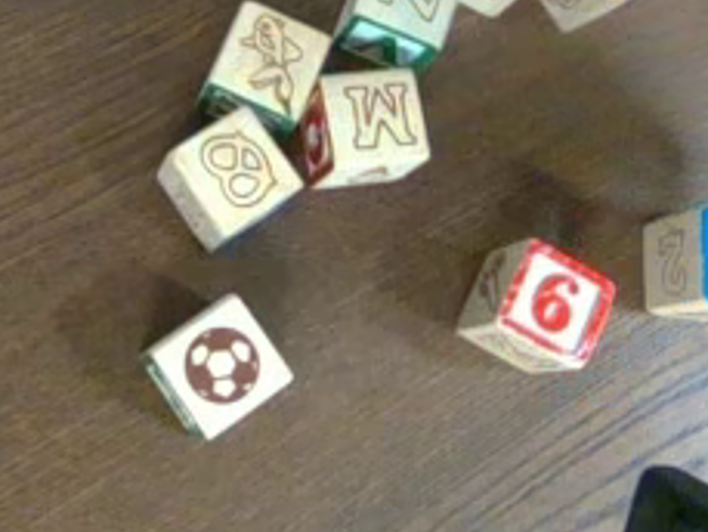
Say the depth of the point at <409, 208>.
34.6 centimetres
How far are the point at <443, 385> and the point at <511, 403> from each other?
2.3 centimetres
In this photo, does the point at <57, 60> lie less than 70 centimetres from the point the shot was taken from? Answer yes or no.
yes
